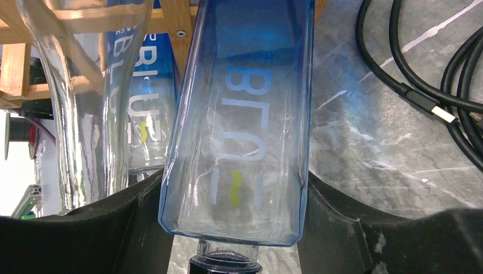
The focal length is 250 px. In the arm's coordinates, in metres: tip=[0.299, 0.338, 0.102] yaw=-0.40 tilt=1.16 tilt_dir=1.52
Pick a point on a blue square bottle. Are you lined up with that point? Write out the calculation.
Blue square bottle: pixel (251, 115)
Where the gripper would land, going straight down: (302, 170)
Error right in the picture ≈ 0.035 m, after correcting for the viewing angle (in raw pixels, the point is left of the landing spot)
Error up in the picture ≈ 0.020 m
Picture right, in the arm's axes = (cos(yaw), sin(yaw)) = (cos(-0.40), sin(-0.40)) = (0.921, -0.389)
Picture up, in the arm's axes = (-sin(yaw), cos(yaw)) = (0.389, 0.921)
Move = error right · picture right + error up · picture up = 0.035 · (0.921, -0.389) + 0.020 · (0.389, 0.921) = (0.040, 0.005) m
New position = tip + move = (0.299, 0.338) + (0.040, 0.005) = (0.339, 0.343) m
Length of the move = √(0.040² + 0.005²) = 0.040 m
Lined up (within 0.02 m)? 0.040 ≥ 0.02, so no
